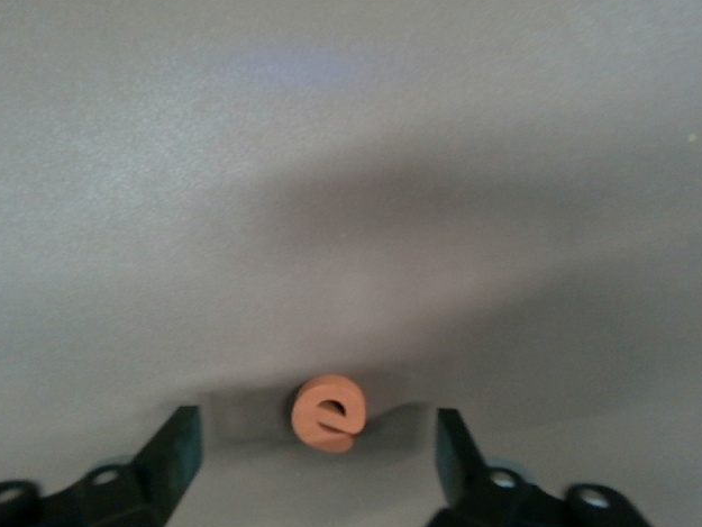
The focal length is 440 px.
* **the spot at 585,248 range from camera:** 14.7 cm.
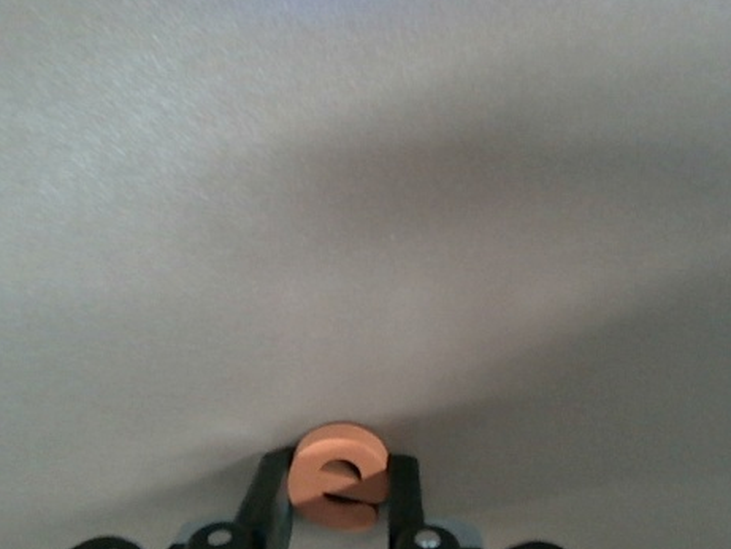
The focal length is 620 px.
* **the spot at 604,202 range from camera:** 14.3 cm.
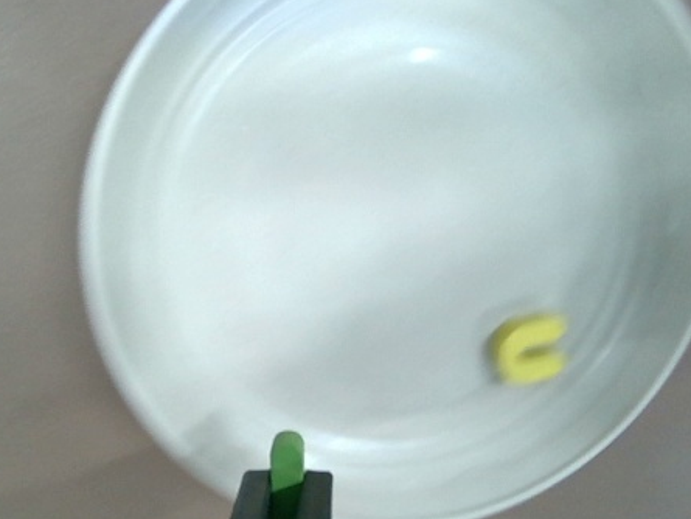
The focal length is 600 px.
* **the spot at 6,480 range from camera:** 20.2 cm.
